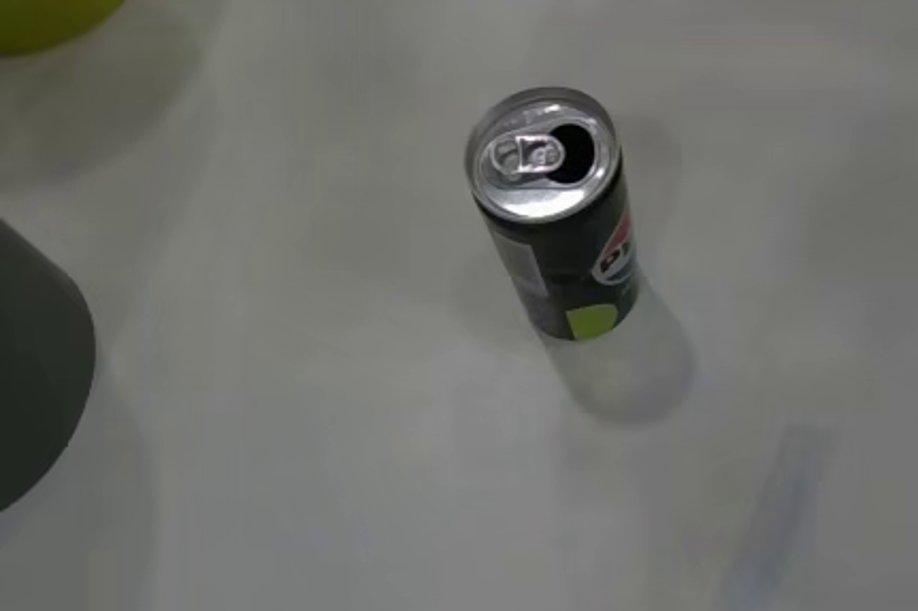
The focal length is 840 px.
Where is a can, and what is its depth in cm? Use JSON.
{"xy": [552, 188], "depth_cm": 27.1}
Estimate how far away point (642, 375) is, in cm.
34.8
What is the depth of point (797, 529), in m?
0.316
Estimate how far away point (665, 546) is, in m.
0.325
